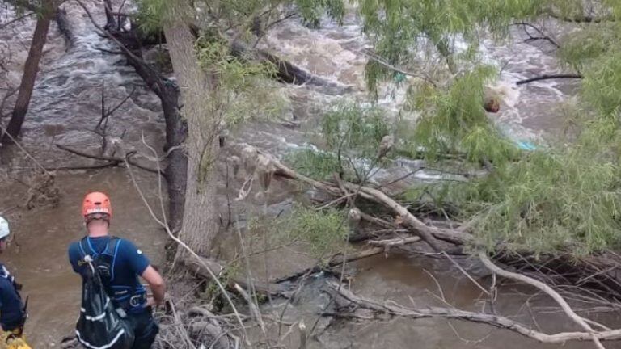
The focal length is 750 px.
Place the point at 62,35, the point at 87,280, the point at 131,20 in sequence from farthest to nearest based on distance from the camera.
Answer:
1. the point at 62,35
2. the point at 131,20
3. the point at 87,280

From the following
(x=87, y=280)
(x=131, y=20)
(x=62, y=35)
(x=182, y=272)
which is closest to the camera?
(x=87, y=280)

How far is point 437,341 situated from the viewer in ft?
22.6

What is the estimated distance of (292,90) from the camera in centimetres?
1192

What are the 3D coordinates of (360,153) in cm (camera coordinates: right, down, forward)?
(57, -24, 858)

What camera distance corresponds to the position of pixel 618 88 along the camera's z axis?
21.5 ft

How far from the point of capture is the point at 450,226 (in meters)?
7.67

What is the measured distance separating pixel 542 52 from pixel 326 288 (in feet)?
29.0

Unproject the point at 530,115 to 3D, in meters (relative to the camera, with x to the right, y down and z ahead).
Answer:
(3.55, -0.95, 12.10)

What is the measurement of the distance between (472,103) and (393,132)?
1355 millimetres

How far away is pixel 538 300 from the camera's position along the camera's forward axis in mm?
7465

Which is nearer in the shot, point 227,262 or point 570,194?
point 570,194

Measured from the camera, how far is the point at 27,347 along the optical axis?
15.6ft

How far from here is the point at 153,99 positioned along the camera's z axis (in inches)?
500

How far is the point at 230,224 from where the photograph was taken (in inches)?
344

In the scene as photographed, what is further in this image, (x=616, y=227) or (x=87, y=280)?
(x=616, y=227)

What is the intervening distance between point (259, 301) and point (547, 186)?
2943 mm

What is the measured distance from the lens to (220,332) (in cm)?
593

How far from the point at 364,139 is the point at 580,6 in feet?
9.10

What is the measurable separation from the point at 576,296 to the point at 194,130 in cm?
402

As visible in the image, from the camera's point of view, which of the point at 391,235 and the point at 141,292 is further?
the point at 391,235

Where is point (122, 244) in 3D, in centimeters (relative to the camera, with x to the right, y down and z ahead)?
(-111, 41, 442)

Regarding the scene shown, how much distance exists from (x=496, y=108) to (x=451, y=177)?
6.14 ft
